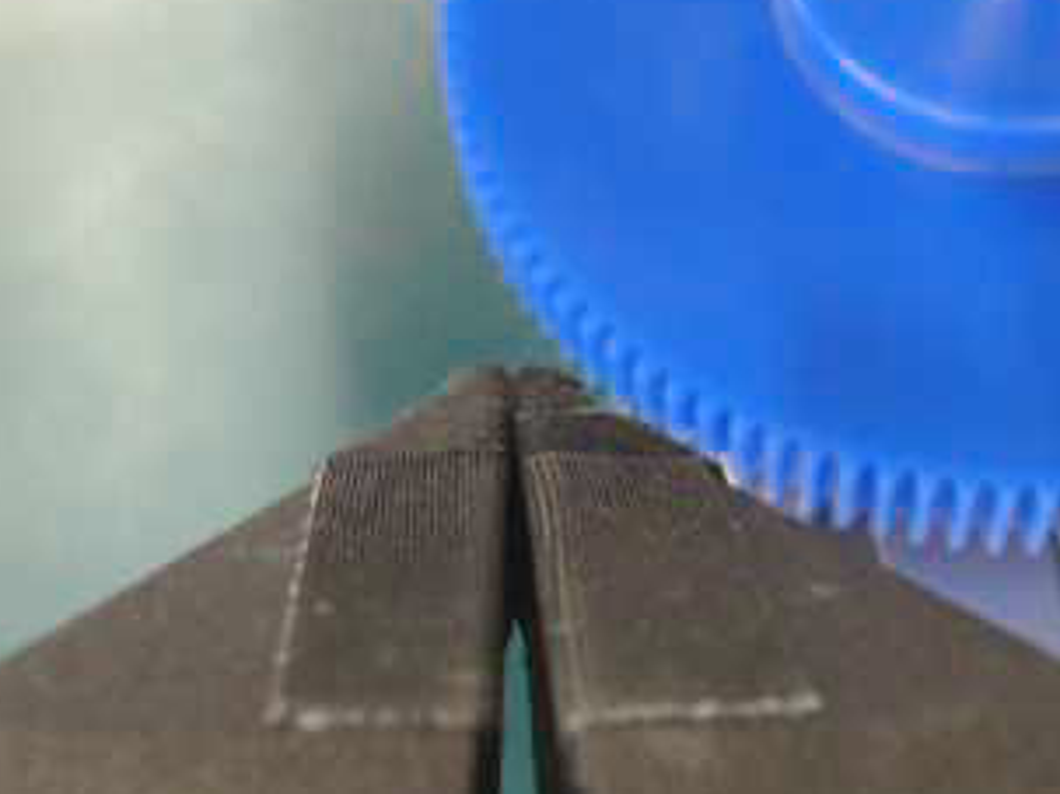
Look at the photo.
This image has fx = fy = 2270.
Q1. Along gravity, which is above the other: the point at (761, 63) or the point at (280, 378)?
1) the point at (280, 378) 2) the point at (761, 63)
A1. 2

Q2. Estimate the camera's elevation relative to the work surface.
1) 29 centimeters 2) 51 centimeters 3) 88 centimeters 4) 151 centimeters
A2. 1

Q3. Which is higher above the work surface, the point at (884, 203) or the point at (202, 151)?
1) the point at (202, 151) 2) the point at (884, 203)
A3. 2

